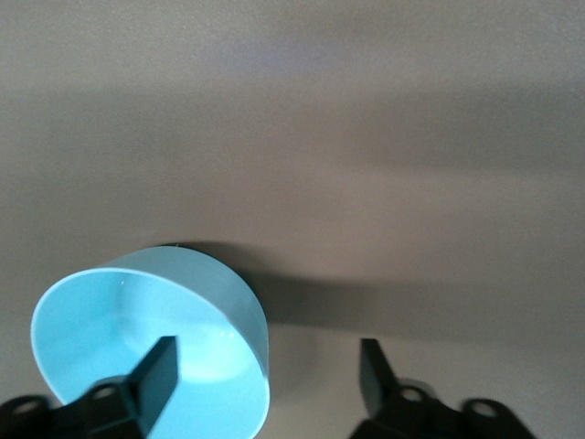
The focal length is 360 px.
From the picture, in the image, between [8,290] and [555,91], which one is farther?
[8,290]

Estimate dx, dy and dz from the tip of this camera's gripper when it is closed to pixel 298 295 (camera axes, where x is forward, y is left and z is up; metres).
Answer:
(0.025, -0.013, 0.020)

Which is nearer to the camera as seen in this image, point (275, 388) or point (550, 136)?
point (550, 136)

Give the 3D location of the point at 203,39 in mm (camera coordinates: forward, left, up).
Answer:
(147, 38, 76)

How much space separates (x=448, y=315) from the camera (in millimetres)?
178

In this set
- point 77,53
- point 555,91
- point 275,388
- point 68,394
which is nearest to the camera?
point 555,91

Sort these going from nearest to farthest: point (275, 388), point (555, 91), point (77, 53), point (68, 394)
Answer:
point (555, 91), point (77, 53), point (68, 394), point (275, 388)

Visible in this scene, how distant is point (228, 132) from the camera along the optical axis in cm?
16.1

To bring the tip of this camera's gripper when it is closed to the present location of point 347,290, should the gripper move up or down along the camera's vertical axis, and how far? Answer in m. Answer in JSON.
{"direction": "up", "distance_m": 0.024}

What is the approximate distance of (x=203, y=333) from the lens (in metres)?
0.207

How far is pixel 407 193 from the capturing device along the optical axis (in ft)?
0.519

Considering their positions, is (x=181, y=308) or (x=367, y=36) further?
(x=181, y=308)

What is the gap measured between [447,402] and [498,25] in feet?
0.622

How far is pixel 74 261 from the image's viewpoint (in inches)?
8.09

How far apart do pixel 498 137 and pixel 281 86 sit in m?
0.092

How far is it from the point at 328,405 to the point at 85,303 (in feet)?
0.499

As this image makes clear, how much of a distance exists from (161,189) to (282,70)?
0.274 ft

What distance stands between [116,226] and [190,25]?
0.359 ft

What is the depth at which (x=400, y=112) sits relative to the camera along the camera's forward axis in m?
0.145

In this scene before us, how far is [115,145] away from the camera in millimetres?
172

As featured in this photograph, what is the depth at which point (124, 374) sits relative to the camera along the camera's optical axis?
0.682ft

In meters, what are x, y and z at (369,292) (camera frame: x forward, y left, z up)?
(0.181, -0.038, -0.036)

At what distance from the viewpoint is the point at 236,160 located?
165 millimetres

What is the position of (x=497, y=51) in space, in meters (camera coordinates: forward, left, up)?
(0.131, -0.076, 0.064)

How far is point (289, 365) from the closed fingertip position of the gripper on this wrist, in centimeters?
5.2

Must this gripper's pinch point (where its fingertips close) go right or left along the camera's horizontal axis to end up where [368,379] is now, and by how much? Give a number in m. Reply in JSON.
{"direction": "right", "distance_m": 0.038}

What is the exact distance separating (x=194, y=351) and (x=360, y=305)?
106mm
